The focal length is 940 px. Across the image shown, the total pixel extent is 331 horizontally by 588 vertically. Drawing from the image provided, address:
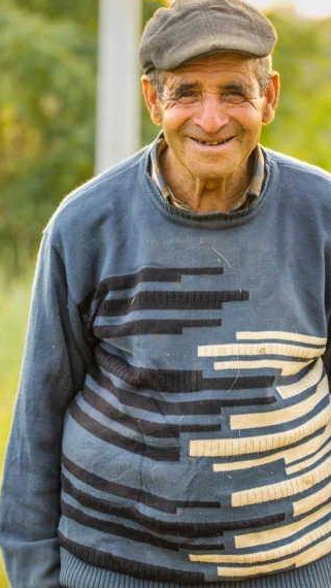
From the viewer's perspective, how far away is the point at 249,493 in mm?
1675

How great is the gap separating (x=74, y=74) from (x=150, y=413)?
11.6 m

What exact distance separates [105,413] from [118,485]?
0.14m

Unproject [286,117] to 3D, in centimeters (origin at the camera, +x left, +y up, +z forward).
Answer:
(-192, 281, 1486)

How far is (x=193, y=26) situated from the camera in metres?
1.61

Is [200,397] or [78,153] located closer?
[200,397]

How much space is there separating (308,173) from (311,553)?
716mm

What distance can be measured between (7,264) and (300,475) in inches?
488

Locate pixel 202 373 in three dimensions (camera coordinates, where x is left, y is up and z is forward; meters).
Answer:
(-0.07, -0.14, 1.67)

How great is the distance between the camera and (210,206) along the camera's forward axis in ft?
5.78

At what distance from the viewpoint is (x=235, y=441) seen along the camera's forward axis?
166 centimetres

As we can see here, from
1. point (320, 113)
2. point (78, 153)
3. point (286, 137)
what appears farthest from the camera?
point (320, 113)

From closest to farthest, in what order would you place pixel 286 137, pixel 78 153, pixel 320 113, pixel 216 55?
pixel 216 55 < pixel 78 153 < pixel 286 137 < pixel 320 113

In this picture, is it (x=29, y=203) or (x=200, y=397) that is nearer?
(x=200, y=397)

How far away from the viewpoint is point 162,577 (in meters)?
1.72

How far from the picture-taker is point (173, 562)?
5.62 ft

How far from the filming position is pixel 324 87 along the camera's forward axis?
66.0 ft

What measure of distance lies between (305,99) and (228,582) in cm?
1579

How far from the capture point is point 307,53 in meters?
15.5

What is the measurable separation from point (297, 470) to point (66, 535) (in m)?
0.47

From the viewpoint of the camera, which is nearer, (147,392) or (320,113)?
(147,392)

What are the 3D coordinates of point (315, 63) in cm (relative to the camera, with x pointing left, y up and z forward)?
(-278, 428, 1733)

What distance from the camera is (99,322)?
5.84ft
